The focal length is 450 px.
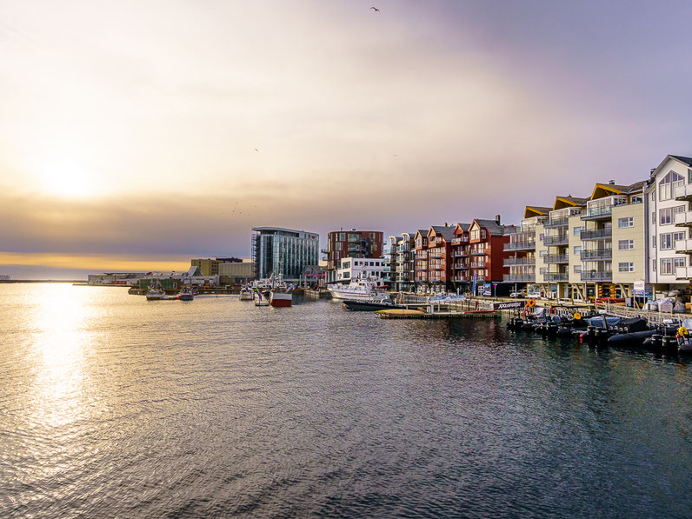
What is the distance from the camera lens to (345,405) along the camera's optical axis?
100.0 ft

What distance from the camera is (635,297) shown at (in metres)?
71.9

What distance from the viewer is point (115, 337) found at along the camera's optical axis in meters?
71.2

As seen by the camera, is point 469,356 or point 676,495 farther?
point 469,356

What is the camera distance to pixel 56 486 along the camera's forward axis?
19.4 m

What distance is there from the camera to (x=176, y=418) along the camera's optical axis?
28.3 meters

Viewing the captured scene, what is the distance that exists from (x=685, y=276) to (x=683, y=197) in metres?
11.1

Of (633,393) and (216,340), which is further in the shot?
(216,340)

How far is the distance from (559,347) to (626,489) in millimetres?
38502

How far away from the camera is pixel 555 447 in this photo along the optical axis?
2247 centimetres

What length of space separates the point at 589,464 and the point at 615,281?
67.1m

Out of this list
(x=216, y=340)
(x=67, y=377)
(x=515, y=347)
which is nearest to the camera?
(x=67, y=377)

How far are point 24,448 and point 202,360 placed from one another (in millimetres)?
24697

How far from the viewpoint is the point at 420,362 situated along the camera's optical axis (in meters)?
46.2

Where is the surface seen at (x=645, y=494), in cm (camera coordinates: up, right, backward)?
(-936, 1192, -1762)

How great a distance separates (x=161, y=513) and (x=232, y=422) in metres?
10.3

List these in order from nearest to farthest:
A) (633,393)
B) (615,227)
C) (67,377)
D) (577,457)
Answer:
(577,457) < (633,393) < (67,377) < (615,227)

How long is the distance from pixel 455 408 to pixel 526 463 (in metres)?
8.98

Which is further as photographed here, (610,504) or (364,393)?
(364,393)

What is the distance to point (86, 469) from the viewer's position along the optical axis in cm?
2098

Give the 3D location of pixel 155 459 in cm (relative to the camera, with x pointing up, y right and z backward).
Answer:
(-971, -923, -2189)

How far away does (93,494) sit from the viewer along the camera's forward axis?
1858 centimetres

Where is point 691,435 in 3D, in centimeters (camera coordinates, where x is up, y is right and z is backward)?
(-936, 1837, -2357)
